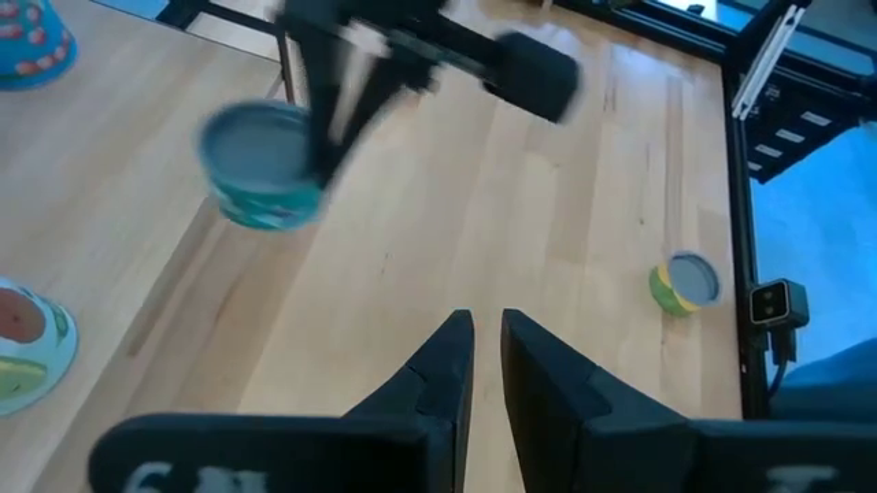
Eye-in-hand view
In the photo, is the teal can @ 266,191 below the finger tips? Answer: No.
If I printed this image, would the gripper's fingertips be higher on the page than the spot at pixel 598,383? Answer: Yes.
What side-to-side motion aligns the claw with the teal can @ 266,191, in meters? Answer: 0.094 m left, approximately.
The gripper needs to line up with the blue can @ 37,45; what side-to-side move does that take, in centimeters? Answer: 26.7 cm left, roughly.
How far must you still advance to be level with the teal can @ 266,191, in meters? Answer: Approximately 0.110 m.
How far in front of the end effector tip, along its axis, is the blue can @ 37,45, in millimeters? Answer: It's 208 mm.
